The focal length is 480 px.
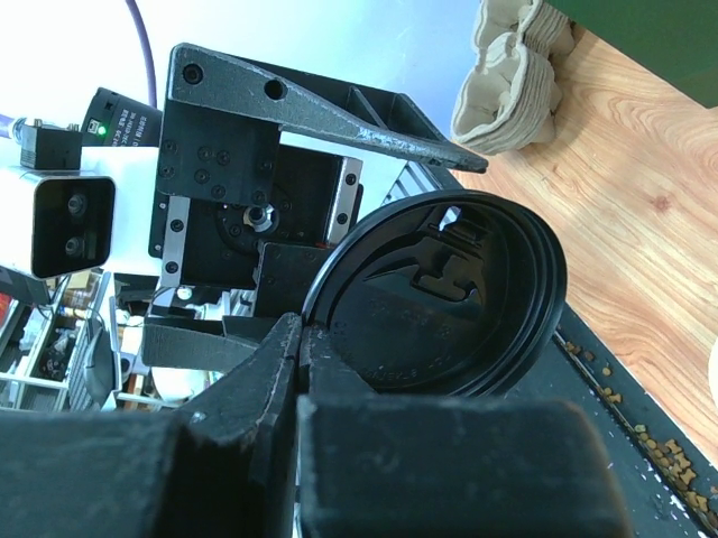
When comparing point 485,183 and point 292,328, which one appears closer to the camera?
point 292,328

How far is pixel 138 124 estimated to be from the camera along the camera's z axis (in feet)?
0.825

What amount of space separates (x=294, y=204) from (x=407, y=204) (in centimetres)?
10.6

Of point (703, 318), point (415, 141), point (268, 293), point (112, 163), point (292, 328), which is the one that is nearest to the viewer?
point (292, 328)

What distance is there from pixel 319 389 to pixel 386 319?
7.8 cm

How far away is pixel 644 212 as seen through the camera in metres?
0.430

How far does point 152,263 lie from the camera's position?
21.7 centimetres

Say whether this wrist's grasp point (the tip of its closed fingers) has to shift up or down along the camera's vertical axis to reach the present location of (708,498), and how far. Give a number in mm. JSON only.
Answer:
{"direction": "down", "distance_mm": 140}

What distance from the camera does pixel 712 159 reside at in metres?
0.395

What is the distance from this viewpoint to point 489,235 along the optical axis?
0.163 meters

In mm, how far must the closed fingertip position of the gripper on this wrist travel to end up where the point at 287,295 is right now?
87

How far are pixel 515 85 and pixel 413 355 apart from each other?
41.4cm

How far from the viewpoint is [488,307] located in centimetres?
17.6

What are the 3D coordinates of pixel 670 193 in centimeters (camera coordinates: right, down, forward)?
(25.7, -6.3, 41.6)

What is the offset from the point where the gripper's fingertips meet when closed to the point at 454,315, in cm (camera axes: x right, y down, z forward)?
(5.1, -0.1, 2.5)

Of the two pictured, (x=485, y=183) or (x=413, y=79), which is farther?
(x=413, y=79)

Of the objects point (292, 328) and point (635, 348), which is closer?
point (292, 328)

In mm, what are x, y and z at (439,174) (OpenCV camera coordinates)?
(119, -142, 731)

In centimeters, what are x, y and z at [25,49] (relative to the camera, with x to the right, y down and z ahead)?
(-42.1, -27.7, 57.0)

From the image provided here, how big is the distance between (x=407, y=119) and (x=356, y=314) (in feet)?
0.314

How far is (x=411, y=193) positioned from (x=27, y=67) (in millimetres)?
566

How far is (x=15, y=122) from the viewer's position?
0.596ft

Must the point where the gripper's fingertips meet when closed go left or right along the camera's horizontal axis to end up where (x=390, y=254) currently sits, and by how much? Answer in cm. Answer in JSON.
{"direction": "right", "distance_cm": 2.7}

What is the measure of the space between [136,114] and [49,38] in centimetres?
46.3

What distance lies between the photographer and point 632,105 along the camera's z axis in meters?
0.471

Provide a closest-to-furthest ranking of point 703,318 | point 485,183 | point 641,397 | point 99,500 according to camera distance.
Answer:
point 99,500, point 703,318, point 641,397, point 485,183

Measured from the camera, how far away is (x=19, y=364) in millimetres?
3556
